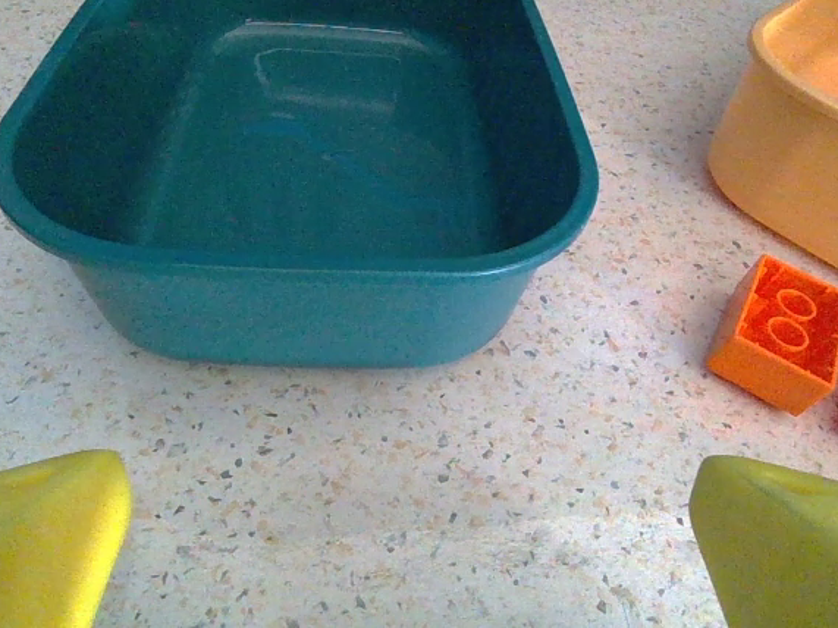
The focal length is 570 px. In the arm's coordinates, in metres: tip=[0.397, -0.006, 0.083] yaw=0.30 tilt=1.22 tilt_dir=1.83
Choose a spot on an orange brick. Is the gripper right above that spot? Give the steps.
Orange brick: at (777, 345)
Where the gripper would land: (378, 596)
Gap right in the image ≈ 0.126 m
Gap up in the image ≈ 0.073 m
Image right, in the arm's axes = (cos(yaw), sin(yaw)) = (cos(0.30), sin(0.30)) = (0.955, 0.296)
Image up, in the arm's axes = (-sin(yaw), cos(yaw)) = (-0.296, 0.955)
Move = gap right × image right + gap up × image up = 0.126 × (0.955, 0.296) + 0.073 × (-0.296, 0.955) = (0.099, 0.107) m
Goal = tip + move = (0.397, -0.006) + (0.099, 0.107) = (0.496, 0.101) m
Length of the move = √(0.099² + 0.107²) = 0.146 m
Lined up (within 0.02 m)? 0.146 ≥ 0.02, so no
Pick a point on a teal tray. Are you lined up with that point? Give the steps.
Teal tray: at (298, 147)
Where the gripper would land: (378, 596)
Gap right in the image ≈ -0.044 m
Gap up in the image ≈ 0.178 m
Image right, in the arm's axes = (cos(yaw), sin(yaw)) = (cos(0.30), sin(0.30)) = (0.955, 0.296)
Image up, in the arm's axes = (-sin(yaw), cos(yaw)) = (-0.296, 0.955)
Move = gap right × image right + gap up × image up = -0.044 × (0.955, 0.296) + 0.178 × (-0.296, 0.955) = (-0.095, 0.157) m
Goal = tip + move = (0.397, -0.006) + (-0.095, 0.157) = (0.302, 0.151) m
Length of the move = √((-0.095)² + 0.157²) = 0.184 m
Lined up (within 0.02 m)? 0.184 ≥ 0.02, so no
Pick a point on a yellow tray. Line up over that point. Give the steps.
Yellow tray: at (790, 150)
Where the gripper would land: (378, 596)
Gap right in the image ≈ 0.151 m
Gap up in the image ≈ 0.150 m
Image right, in the arm's axes = (cos(yaw), sin(yaw)) = (cos(0.30), sin(0.30)) = (0.955, 0.296)
Image up, in the arm's axes = (-sin(yaw), cos(yaw)) = (-0.296, 0.955)
Move = gap right × image right + gap up × image up = 0.151 × (0.955, 0.296) + 0.150 × (-0.296, 0.955) = (0.100, 0.188) m
Goal = tip + move = (0.397, -0.006) + (0.100, 0.188) = (0.497, 0.182) m
Length of the move = √(0.100² + 0.188²) = 0.213 m
Lined up already (within 0.02 m)? 0.213 ≥ 0.02, so no
